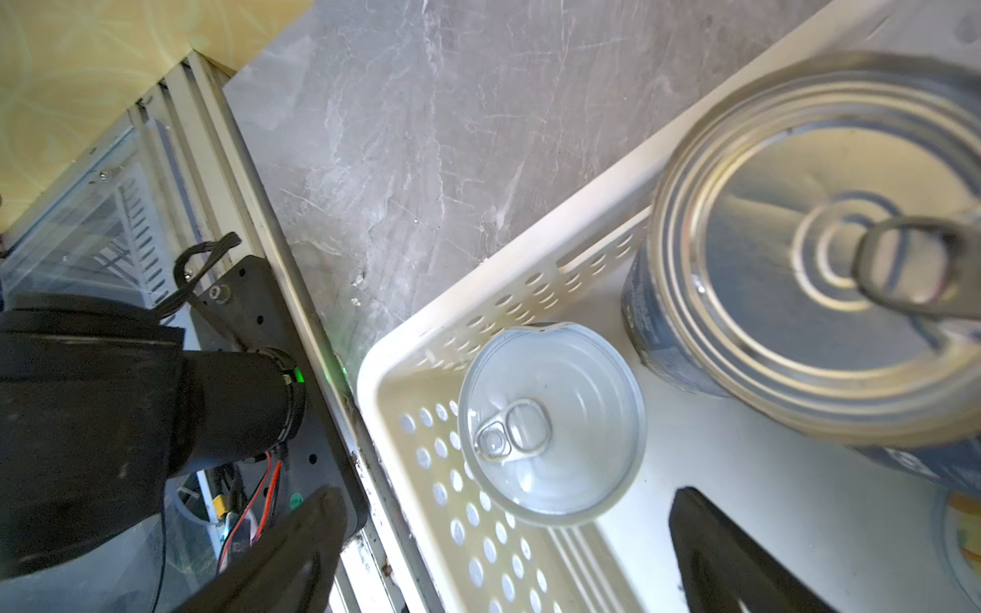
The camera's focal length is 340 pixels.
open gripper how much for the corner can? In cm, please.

7cm

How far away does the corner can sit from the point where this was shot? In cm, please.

14cm

